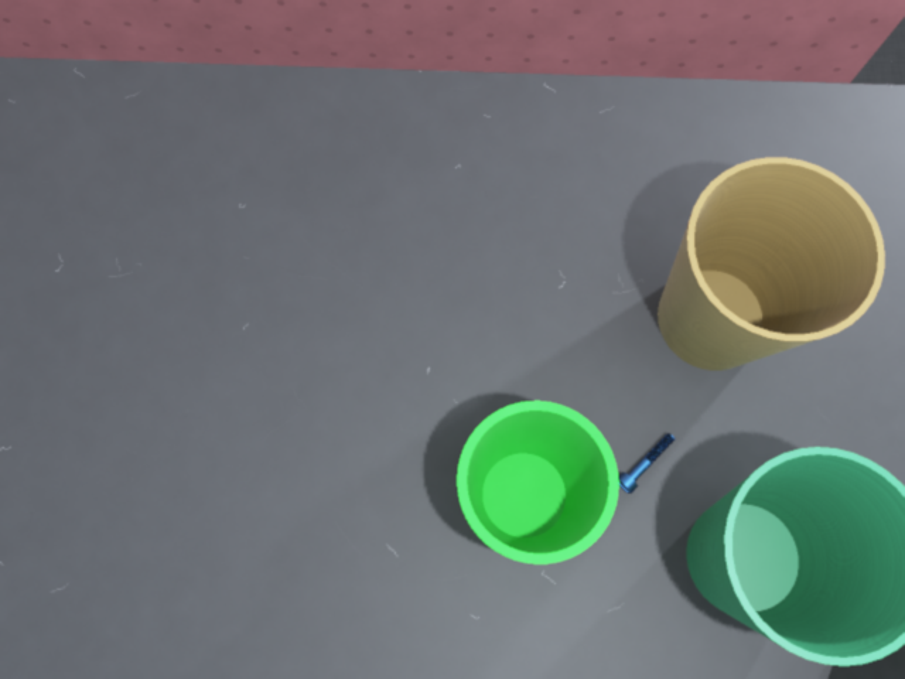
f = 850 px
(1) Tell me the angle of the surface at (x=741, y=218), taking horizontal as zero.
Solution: Around 83°
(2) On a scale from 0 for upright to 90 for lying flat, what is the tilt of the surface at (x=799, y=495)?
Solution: Around 7°
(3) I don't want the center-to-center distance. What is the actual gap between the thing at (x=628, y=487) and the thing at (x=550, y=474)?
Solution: Around 2 centimeters
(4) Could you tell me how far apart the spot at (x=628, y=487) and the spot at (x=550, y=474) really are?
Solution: Around 4 centimeters
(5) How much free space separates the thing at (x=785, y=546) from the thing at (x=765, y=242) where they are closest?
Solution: Around 5 centimeters
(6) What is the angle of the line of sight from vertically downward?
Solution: Around 15°
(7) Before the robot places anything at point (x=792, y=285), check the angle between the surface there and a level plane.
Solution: Around 83°
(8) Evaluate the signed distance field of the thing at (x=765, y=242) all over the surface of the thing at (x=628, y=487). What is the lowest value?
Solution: Around 4 centimeters
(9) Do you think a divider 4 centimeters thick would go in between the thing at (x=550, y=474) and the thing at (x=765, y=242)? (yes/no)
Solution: Yes
